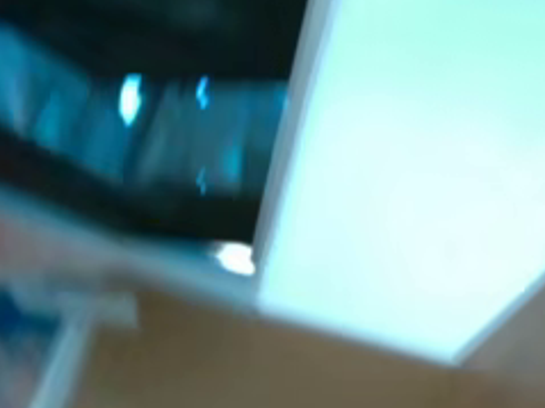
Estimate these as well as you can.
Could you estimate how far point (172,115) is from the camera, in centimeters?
Roughly 108.6 centimeters

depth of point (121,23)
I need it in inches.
Roughly 45.3 inches

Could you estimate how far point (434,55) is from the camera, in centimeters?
Roughly 65.5 centimeters

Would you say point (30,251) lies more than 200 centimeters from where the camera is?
No

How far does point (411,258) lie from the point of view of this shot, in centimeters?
Roughly 97.2 centimeters

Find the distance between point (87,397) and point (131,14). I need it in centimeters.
Roughly 56.9 centimeters

